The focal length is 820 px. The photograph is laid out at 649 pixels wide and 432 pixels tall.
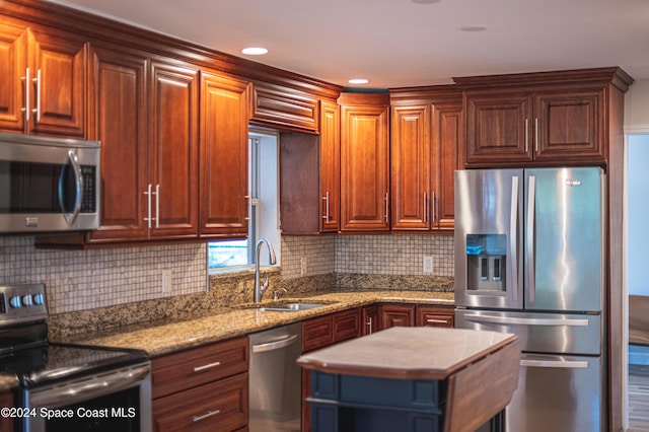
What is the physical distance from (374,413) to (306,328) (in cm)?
180

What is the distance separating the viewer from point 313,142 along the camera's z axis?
568 cm

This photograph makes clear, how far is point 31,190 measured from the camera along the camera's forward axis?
334 cm

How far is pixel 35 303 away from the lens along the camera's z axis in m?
3.72

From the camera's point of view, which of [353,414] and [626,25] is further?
[626,25]

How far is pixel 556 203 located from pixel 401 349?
2253 millimetres

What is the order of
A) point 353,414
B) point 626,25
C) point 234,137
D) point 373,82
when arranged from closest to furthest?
point 353,414
point 626,25
point 234,137
point 373,82

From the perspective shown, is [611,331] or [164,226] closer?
[164,226]

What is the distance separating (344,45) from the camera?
446cm

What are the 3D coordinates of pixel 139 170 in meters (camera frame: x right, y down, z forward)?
(-0.90, -0.22, 4.00)

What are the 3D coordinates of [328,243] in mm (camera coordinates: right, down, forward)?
(28, 219, 6422)

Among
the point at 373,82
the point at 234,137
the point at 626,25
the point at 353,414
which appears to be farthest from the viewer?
the point at 373,82

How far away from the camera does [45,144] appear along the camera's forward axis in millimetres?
3369

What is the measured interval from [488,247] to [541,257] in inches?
13.4

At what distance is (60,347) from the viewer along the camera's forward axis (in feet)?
12.0

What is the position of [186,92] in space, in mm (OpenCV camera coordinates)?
(-735, -655, 4352)

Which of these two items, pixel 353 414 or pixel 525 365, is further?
pixel 525 365

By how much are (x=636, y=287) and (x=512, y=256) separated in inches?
144

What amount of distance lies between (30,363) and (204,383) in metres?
0.94

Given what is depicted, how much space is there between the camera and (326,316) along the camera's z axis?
16.9 ft

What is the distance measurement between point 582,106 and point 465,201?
950 millimetres

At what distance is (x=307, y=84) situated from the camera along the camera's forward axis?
17.9 ft

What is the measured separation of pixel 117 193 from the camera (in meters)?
3.87
